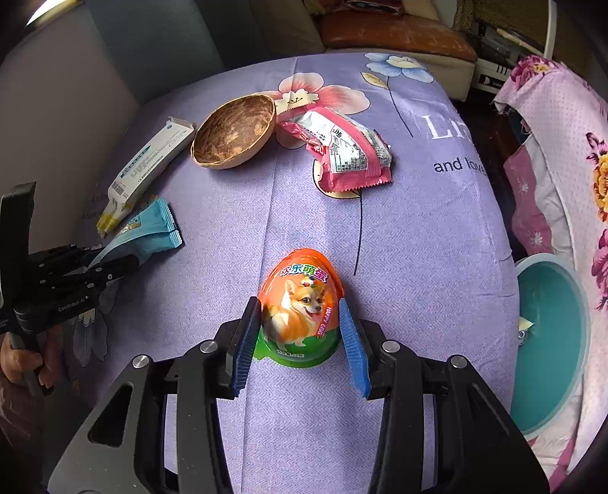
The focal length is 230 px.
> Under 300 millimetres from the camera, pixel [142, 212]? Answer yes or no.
Yes
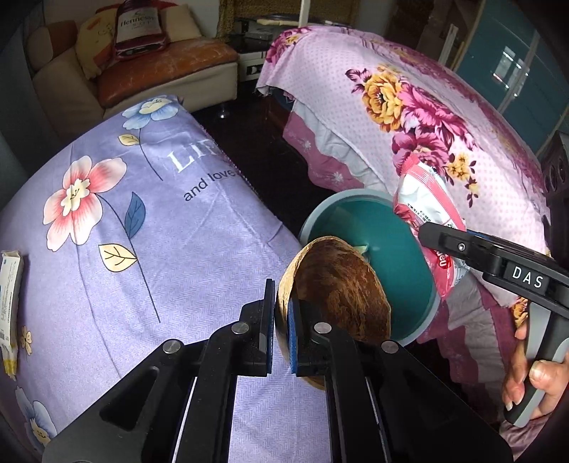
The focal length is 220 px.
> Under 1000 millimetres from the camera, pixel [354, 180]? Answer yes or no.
Yes
